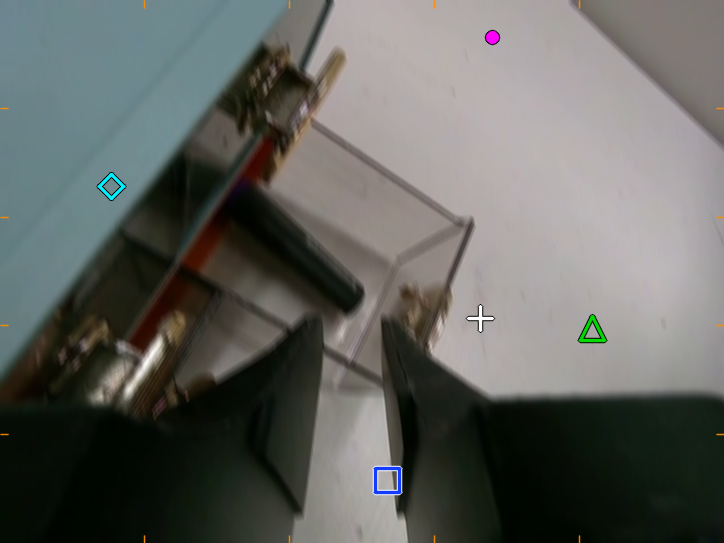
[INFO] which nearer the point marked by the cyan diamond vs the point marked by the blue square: the point marked by the cyan diamond
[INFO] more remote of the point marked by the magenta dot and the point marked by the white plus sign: the point marked by the magenta dot
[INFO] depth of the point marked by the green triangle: 29.6 cm
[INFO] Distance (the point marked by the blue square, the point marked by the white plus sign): 10.5 cm
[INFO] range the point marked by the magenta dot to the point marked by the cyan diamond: 34.0 cm
